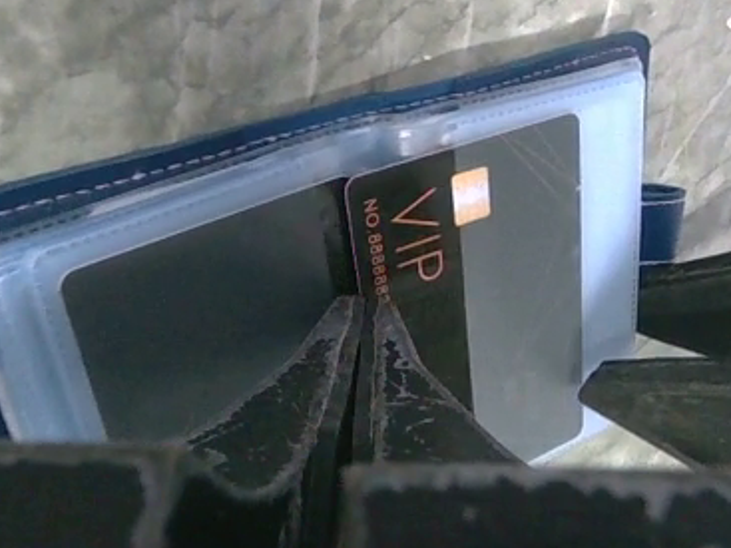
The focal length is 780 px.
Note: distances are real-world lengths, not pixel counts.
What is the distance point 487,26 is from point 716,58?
8.2 cm

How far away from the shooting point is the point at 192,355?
0.136 metres

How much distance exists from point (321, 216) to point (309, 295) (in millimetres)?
15

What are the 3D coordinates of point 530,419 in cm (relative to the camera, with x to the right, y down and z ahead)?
(4.0, 3.5, 18.7)

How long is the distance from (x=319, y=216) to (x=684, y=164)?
0.392 feet

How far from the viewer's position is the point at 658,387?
0.168 m

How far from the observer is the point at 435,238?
0.154 meters

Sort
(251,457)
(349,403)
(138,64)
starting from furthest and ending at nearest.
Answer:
(138,64) > (349,403) > (251,457)

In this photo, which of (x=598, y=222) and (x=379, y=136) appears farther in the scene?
(x=598, y=222)

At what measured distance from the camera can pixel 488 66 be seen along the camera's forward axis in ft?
0.530

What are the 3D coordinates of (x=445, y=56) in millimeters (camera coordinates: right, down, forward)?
(16, -44, 155)

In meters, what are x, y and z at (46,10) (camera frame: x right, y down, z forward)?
(-0.047, -0.039, 0.114)

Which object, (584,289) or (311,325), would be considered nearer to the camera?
(311,325)

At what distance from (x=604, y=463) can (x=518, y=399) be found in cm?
7.7

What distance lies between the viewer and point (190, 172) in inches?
5.14

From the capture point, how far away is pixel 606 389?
17.7cm

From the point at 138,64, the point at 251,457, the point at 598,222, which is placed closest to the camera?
the point at 251,457

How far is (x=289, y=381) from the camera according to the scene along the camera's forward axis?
0.335ft

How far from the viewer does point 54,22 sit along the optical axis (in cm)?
11.6

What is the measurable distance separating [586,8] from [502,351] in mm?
79

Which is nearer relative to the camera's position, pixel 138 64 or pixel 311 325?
pixel 138 64

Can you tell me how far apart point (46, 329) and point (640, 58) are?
139 millimetres

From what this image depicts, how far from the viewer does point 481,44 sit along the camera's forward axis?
0.158m
